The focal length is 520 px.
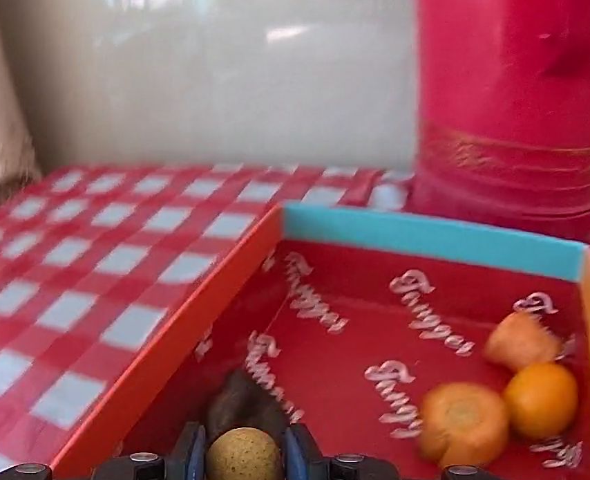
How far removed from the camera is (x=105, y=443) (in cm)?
15.2

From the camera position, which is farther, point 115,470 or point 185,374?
point 185,374

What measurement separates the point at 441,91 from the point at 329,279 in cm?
14.2

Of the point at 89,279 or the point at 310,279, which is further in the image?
the point at 89,279

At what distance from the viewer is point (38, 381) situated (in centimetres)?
24.0

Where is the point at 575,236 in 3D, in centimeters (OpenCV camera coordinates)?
(18.8, -0.8, 31.1)

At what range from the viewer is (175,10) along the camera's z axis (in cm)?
46.8

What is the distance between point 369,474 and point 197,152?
18.82 inches

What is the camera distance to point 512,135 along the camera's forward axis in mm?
289

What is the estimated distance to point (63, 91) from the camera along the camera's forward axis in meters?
0.550

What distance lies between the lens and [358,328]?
263 mm

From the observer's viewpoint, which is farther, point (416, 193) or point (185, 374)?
point (416, 193)

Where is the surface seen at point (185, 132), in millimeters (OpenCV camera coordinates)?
(-113, -115, 529)

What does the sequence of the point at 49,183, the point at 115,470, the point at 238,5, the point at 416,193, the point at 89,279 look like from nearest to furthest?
the point at 115,470
the point at 89,279
the point at 416,193
the point at 238,5
the point at 49,183

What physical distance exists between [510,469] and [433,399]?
0.045 metres

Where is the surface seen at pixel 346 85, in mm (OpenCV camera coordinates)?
(48, -141, 456)

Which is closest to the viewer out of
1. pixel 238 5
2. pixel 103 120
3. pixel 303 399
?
pixel 303 399

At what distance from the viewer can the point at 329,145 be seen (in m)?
0.486

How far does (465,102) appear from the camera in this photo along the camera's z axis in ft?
0.979

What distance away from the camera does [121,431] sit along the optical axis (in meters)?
0.160

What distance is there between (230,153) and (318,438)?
0.371 metres

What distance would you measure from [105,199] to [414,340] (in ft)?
1.029

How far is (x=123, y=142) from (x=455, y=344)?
0.445 meters
